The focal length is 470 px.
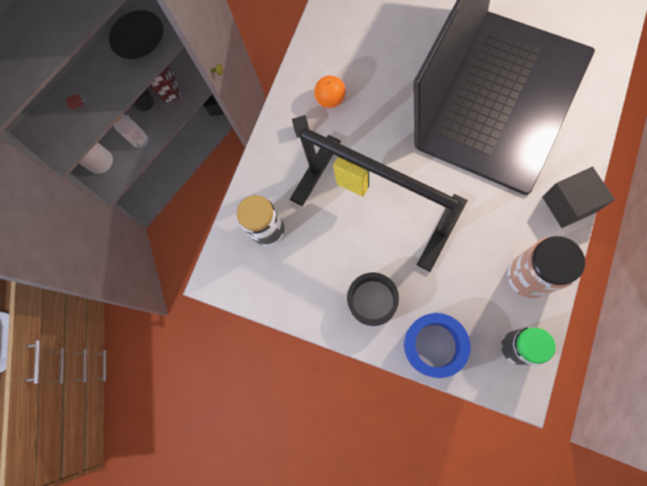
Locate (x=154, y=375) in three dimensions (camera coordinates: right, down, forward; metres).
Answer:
(-0.584, 0.458, 1.626)

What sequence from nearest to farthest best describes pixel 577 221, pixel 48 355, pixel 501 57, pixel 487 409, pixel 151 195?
pixel 577 221
pixel 501 57
pixel 48 355
pixel 487 409
pixel 151 195

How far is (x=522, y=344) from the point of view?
2.436 feet

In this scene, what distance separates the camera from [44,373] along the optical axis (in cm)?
133.7

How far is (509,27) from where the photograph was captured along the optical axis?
99.0 cm

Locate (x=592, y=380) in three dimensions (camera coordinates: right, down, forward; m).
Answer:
(0.819, 0.417, 1.430)

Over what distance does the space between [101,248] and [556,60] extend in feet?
4.12

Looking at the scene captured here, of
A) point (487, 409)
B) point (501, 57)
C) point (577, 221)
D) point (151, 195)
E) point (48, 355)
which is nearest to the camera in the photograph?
point (577, 221)

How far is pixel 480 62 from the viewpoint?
97.6 centimetres

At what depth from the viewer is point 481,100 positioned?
95.5 centimetres

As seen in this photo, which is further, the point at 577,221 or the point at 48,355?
the point at 48,355

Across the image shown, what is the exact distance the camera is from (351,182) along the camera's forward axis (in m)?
0.84

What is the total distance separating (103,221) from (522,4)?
4.155ft

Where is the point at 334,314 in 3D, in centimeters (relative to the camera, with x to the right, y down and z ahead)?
(2.1, 13.6, 89.1)

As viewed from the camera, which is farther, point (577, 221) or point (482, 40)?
point (482, 40)

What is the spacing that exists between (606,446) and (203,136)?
1.65m

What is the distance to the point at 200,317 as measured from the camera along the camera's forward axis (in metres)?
1.66

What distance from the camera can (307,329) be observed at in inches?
35.03

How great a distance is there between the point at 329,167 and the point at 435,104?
0.793ft

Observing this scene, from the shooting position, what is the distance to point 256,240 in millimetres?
895

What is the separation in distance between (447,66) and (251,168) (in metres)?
0.43

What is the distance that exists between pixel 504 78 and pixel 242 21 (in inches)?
53.17
